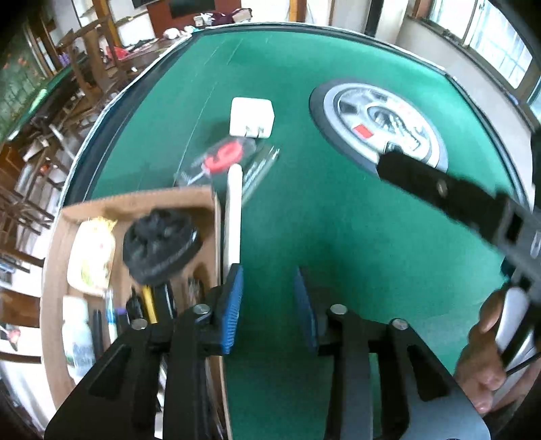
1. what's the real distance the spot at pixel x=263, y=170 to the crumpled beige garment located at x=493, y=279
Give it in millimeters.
I can't see the crumpled beige garment here.
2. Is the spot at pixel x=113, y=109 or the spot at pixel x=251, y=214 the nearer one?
Depth-wise, of the spot at pixel x=113, y=109 and the spot at pixel x=251, y=214, the nearer is the spot at pixel x=251, y=214.
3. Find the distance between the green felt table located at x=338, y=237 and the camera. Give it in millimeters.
From the viewpoint of this photo, the green felt table located at x=338, y=237 is 176 millimetres away.
